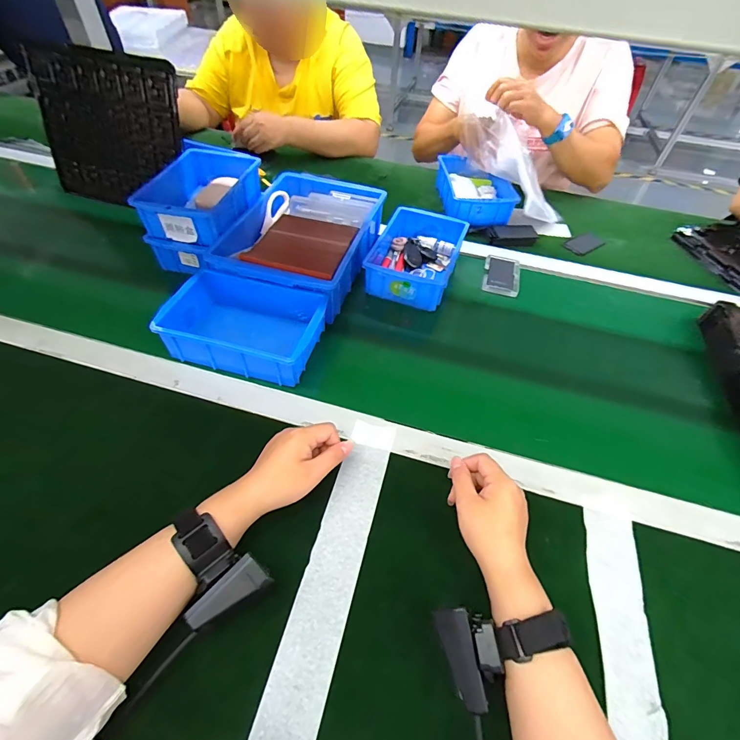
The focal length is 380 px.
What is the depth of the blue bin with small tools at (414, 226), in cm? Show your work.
Endpoints: (428, 211), (396, 303)
Real span ~ 17.1 cm
Span in pixels = sqrt((428 - 396)**2 + (303 - 211)**2) = 97 px
Depth = focal length * real span / span in pixels = 380 * 17.1 / 97 = 67.0 cm
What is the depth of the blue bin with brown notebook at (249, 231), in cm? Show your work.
Endpoints: (206, 253), (337, 315)
Real span ~ 25.0 cm
Span in pixels = sqrt((337 - 206)**2 + (315 - 253)**2) = 145 px
Depth = focal length * real span / span in pixels = 380 * 25.0 / 145 = 65.5 cm
